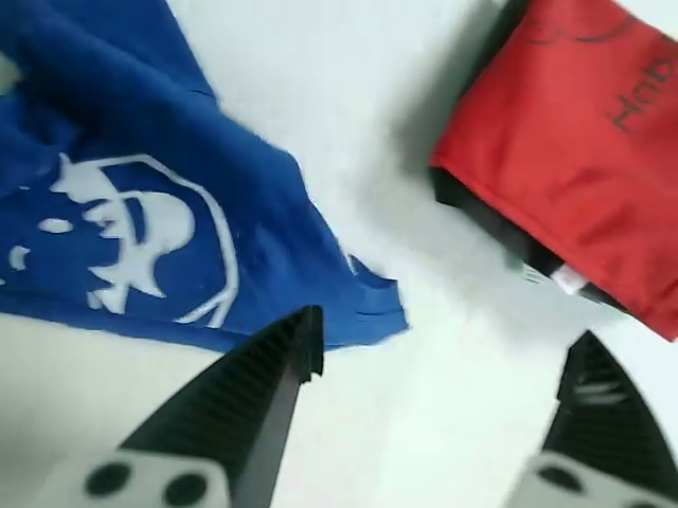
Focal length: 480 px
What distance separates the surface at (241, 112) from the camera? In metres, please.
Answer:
0.264 m
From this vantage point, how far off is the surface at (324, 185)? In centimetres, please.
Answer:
27.2 cm
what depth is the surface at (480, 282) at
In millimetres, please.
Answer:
288 mm
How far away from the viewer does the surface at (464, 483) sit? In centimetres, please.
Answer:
28.2 cm
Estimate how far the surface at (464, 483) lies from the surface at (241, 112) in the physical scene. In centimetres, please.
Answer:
24.8 cm
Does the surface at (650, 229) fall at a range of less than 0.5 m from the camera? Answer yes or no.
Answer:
yes
